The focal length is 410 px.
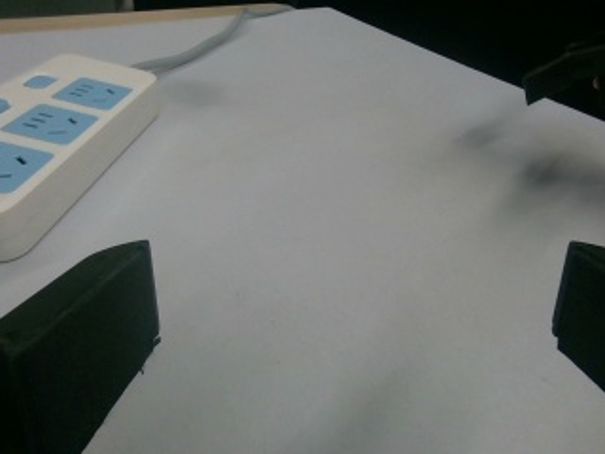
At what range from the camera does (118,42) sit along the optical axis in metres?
0.390

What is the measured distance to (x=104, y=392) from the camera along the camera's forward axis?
0.069m

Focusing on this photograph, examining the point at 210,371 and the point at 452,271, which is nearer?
the point at 210,371

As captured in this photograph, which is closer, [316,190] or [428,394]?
[428,394]

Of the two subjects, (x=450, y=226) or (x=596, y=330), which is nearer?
(x=596, y=330)

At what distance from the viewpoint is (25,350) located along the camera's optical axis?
5.4 centimetres

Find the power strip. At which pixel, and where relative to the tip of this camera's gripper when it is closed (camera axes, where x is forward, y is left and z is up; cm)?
(21,142), offset (9.1, 15.1, 4.9)

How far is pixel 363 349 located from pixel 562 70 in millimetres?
269

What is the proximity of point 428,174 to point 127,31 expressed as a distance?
0.329m

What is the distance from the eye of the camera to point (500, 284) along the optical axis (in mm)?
237

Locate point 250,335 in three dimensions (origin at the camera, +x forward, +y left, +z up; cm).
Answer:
(18.4, 2.3, -4.8)

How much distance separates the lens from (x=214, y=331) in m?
0.182

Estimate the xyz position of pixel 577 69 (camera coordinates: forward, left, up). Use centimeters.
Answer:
(29.7, -20.6, 11.8)

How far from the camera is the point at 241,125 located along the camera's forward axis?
31.8 cm

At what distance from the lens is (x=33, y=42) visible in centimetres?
35.6

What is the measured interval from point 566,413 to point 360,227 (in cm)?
13.9

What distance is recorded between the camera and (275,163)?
0.947 feet

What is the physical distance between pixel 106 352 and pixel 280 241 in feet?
0.538
